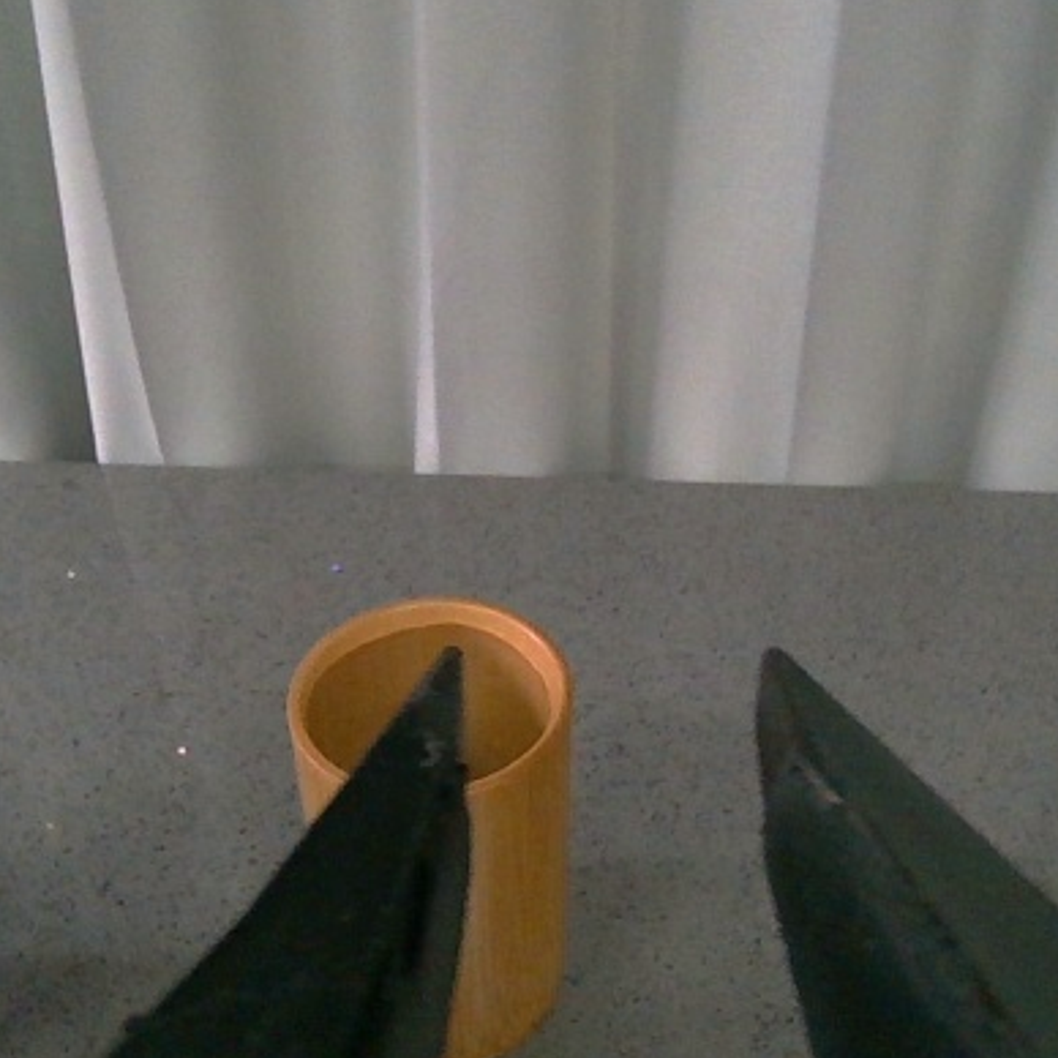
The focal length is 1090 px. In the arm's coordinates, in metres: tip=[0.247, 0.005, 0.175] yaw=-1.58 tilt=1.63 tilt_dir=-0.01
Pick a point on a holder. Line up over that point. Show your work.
Holder: pixel (508, 854)
Spot straight below the gripper: below the picture
Offset right in the picture ~ -0.011 m
Offset up in the picture ~ 0.136 m
Picture right, in the arm's axes = (cos(yaw), sin(yaw)) = (cos(-1.58), sin(-1.58)) = (-0.009, -1.000)
Picture up, in the arm's axes = (-sin(yaw), cos(yaw)) = (1.000, -0.009)
Move = offset right * picture right + offset up * picture up = -0.011 * (-0.009, -1.000) + 0.136 * (1.000, -0.009) = (0.136, 0.010) m
New position = tip + move = (0.247, 0.005) + (0.136, 0.010) = (0.383, 0.015) m
Distance to move = sqrt(0.136**2 + 0.010**2) = 0.136 m
Lined up already (within 0.02 m)? 0.136 >= 0.02, so no
